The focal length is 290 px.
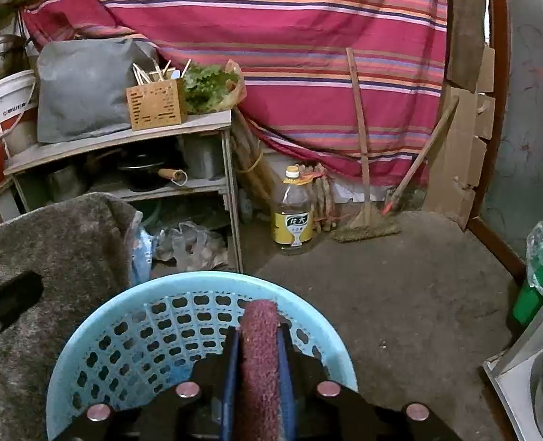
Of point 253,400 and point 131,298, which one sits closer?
point 253,400

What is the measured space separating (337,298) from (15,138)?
135.7 centimetres

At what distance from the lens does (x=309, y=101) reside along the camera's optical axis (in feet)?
3.744

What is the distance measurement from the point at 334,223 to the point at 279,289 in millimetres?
1049

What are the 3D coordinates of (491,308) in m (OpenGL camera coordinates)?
(0.860, -0.302, -0.859)

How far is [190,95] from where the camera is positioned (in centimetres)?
82.6

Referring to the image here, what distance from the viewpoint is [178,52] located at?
94.7cm

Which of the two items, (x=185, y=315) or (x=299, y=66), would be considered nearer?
(x=185, y=315)

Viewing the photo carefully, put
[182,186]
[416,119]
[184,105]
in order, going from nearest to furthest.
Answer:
[184,105]
[182,186]
[416,119]

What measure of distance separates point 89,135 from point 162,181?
0.301m

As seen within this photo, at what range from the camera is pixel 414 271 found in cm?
105.4

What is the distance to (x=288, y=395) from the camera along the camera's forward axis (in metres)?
0.071

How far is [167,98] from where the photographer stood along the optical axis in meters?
0.721

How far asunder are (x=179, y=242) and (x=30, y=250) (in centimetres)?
66.6

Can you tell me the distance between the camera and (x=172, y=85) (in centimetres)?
70.7

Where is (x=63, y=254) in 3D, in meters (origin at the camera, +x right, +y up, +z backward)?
(-0.290, -0.038, -0.333)

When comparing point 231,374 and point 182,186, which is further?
point 182,186

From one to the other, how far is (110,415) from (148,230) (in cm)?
102.4

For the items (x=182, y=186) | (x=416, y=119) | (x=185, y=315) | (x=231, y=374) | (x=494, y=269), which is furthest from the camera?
(x=416, y=119)

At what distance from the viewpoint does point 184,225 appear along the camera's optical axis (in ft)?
3.327

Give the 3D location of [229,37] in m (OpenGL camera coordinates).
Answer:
(-0.145, 0.700, -0.947)

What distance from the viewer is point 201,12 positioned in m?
0.874

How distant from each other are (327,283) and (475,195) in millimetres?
930
